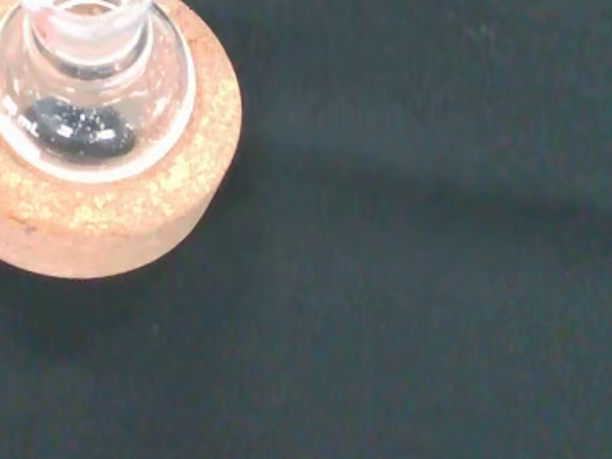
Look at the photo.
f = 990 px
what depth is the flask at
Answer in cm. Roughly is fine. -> around 22 cm
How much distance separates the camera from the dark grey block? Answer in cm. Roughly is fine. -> not in the image
